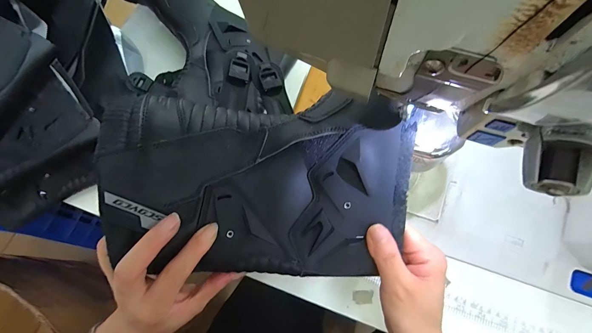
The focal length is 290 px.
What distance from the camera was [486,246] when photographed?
378mm

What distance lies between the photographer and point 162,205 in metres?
0.219

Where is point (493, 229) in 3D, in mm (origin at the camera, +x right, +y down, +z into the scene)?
(263, 85, 383)

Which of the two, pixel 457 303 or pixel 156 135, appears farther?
pixel 457 303

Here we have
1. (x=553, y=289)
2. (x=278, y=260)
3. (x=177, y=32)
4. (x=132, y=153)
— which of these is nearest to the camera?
(x=132, y=153)

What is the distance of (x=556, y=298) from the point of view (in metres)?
0.354

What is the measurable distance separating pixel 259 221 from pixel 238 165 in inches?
2.04

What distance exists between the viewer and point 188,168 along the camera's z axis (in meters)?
0.229

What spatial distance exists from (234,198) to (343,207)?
0.093m

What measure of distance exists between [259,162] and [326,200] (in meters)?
0.067

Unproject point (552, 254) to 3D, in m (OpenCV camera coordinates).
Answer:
(0.327, 0.113, 0.367)

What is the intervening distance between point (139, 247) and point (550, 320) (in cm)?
46.0

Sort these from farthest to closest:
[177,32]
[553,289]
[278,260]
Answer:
1. [177,32]
2. [553,289]
3. [278,260]

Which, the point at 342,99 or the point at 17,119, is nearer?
the point at 342,99

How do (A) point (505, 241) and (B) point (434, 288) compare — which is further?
(A) point (505, 241)

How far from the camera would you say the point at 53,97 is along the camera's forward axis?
40.0 centimetres

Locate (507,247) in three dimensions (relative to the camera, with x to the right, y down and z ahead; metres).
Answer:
(0.275, 0.106, 0.374)

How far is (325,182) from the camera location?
25.0 centimetres

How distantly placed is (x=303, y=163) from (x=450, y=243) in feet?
0.847

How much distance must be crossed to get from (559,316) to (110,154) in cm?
51.2

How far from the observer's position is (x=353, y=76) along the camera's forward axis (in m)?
0.133

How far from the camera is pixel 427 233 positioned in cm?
39.1

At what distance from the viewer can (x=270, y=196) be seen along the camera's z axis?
25.2 cm
